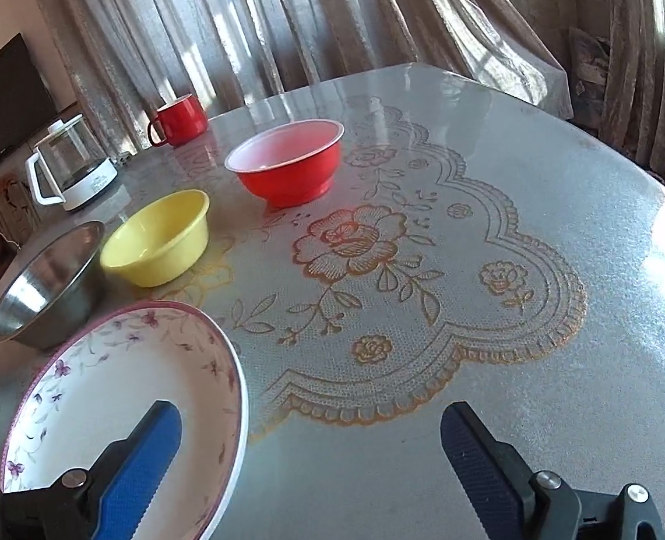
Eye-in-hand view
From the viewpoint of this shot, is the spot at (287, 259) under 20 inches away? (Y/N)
Y
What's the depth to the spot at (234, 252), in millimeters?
It's about 320 millimeters away.
